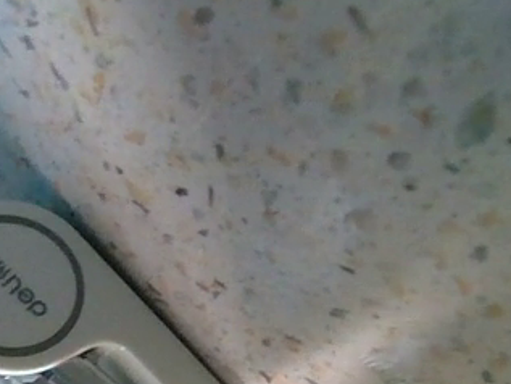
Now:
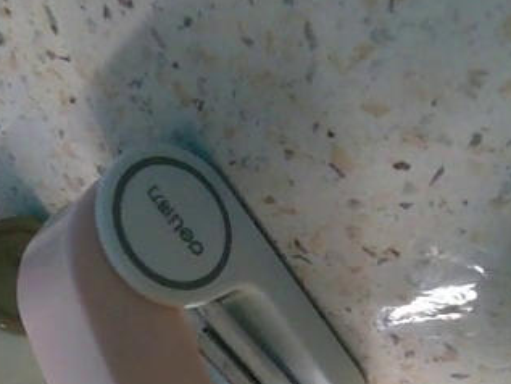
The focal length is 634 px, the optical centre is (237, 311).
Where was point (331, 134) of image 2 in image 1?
[120, 171]
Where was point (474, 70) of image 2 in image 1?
[182, 77]
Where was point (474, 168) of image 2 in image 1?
[234, 181]
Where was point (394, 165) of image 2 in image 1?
[175, 192]
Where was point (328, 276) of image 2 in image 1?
[186, 317]
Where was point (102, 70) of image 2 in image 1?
out of view
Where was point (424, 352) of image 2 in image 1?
out of view
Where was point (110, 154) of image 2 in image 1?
hidden
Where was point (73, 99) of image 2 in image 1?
out of view
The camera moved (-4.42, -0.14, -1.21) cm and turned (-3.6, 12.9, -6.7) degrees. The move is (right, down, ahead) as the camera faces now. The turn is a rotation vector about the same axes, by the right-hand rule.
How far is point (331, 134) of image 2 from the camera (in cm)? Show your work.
Same point in image 1: (120, 171)
Lens distortion: small
Corrected for the turn = (120, 171) rotated by (3.6, -12.9, 6.7) degrees = (-18, 95)
Disparity in x = -18 - 331 = -349 px
Pixels from centre = -18 - 237 = -255 px
Depth = (focal length × move right - pixels from centre × move ahead) / disparity = (634 × (-4.42) - (-255) × (-1.21)) / (-349) = (-2802.28 - 308.55) / (-349) = -3110.83 / (-349) = 8.9 cm
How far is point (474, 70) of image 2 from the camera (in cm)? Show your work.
Same point in image 1: (182, 77)
Lens distortion: small
Corrected for the turn = (182, 77) rotated by (3.6, -12.9, 6.7) degrees = (62, 6)
Disparity in x = 62 - 474 = -412 px
Pixels from centre = 62 - 237 = -175 px
Depth = (focal length × move right - pixels from centre × move ahead) / disparity = (634 × (-4.42) - (-175) × (-1.21)) / (-412) = (-2802.28 - 211.75) / (-412) = -3014.03 / (-412) = 7.3 cm
